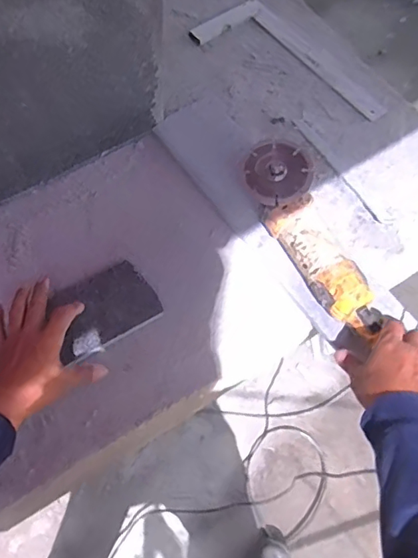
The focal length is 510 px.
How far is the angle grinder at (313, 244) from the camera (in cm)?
70.9
